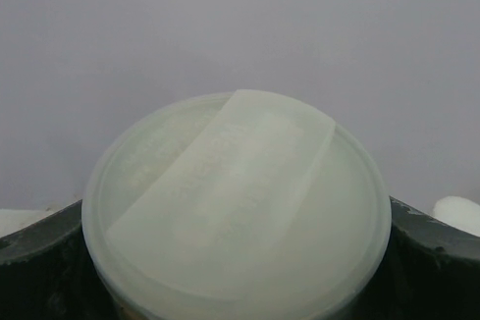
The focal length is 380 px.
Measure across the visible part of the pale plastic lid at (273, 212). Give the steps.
Physical span ≈ 7.0 cm
Edges: (83, 212), (390, 212)
Apparent span = 390 - 83 = 307 px
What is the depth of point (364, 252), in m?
0.08
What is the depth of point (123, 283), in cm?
7.1
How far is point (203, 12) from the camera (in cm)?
28.9
